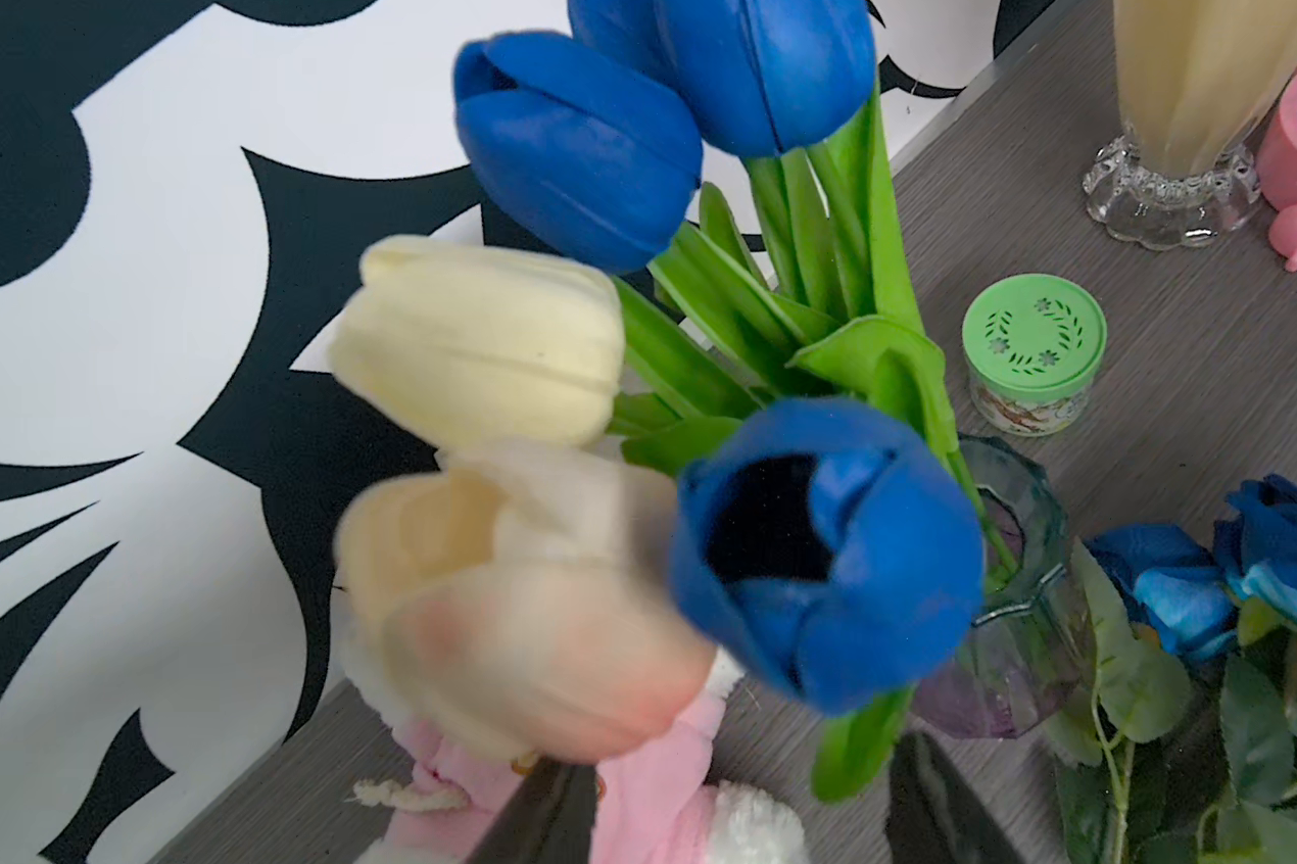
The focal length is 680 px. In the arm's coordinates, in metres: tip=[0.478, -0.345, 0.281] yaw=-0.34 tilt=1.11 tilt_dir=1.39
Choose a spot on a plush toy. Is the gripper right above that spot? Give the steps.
Plush toy: at (662, 847)
Spot straight below the gripper: (729, 773)
Gap right in the image: about -0.096 m
Gap up in the image: about 0.005 m (as if seen from straight overhead; perspective puts the point's pixel below the landing spot)
Image right, in the arm's axes = (cos(yaw), sin(yaw)) = (cos(-0.34), sin(-0.34)) = (0.943, -0.333)
Image up, in the arm's axes = (-sin(yaw), cos(yaw)) = (0.333, 0.943)
Move = gap right * image right + gap up * image up = -0.096 * (0.943, -0.333) + 0.005 * (0.333, 0.943) = (-0.089, 0.037) m
Goal = tip + move = (0.478, -0.345) + (-0.089, 0.037) = (0.389, -0.308) m
Length of the move = sqrt((-0.089)^2 + 0.037^2) = 0.096 m
Lined up (within 0.02 m)? 0.096 >= 0.02, so no
